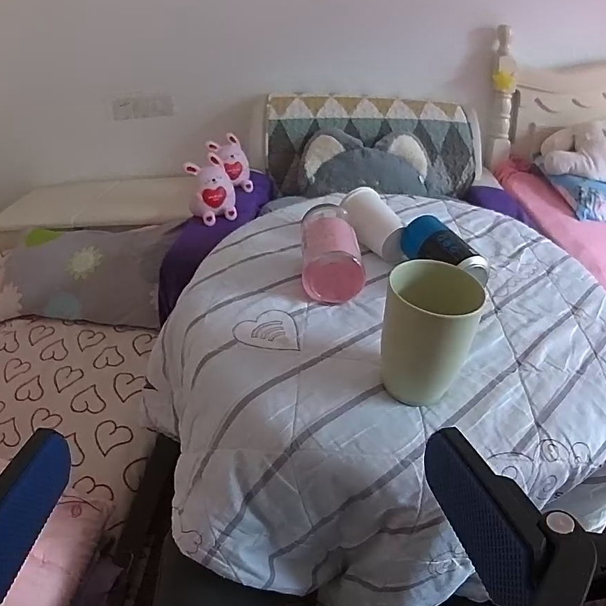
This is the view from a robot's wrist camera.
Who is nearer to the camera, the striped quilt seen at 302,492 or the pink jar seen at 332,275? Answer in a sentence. Between the striped quilt seen at 302,492 and the pink jar seen at 332,275, the one that comes first in depth is the striped quilt.
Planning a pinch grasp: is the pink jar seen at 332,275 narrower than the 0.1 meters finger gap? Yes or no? Yes
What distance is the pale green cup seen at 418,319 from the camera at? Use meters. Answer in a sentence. The camera sees the pale green cup seen at 418,319 at a depth of 0.284 meters.
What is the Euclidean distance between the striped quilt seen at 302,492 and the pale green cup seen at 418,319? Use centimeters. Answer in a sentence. Taking depth into account, the striped quilt seen at 302,492 and the pale green cup seen at 418,319 are 17.0 centimeters apart.
